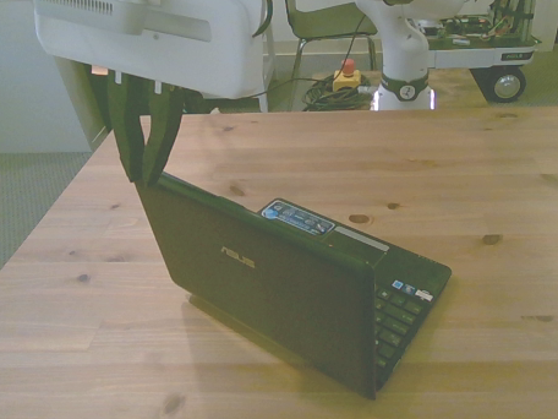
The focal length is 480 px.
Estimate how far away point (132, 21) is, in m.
0.370
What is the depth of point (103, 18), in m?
0.379
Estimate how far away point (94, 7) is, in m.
0.382
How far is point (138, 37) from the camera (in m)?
0.372
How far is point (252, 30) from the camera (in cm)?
35.6
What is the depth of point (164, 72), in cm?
37.3
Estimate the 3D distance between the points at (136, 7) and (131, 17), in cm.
0.9
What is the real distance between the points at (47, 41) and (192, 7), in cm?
14.9
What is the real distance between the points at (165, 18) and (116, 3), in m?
0.046
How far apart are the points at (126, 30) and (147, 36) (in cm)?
2.0
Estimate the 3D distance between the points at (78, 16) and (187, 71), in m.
0.108
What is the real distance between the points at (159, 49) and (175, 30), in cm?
2.2
